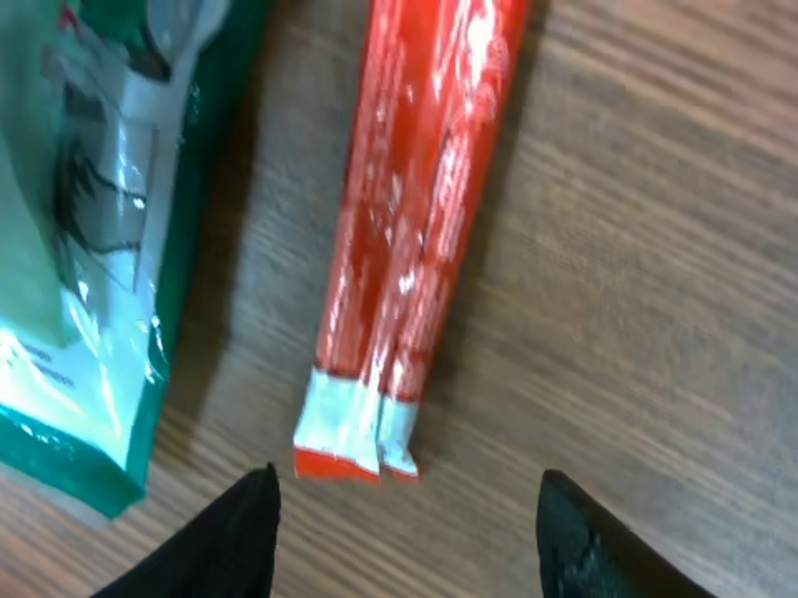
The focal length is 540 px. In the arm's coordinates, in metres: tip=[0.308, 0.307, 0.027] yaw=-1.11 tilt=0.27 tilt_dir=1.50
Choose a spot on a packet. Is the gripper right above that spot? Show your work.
Packet: pixel (443, 47)
Where the gripper would land: (443, 400)
Error right in the picture ≈ 0.000 m
Error up in the picture ≈ 0.076 m
Picture right, in the arm's axes = (cos(yaw), sin(yaw)) = (cos(-1.11), sin(-1.11)) = (0.445, -0.896)
Picture up, in the arm's axes = (-sin(yaw), cos(yaw)) = (0.896, 0.445)
Move = error right * picture right + error up * picture up = 0.000 * (0.445, -0.896) + 0.076 * (0.896, 0.445) = (0.068, 0.034) m
Goal = tip + move = (0.308, 0.307) + (0.068, 0.034) = (0.376, 0.341) m
Distance to move = sqrt(0.068^2 + 0.034^2) = 0.076 m
Lined up (within 0.02 m)? 0.076 >= 0.02, so no
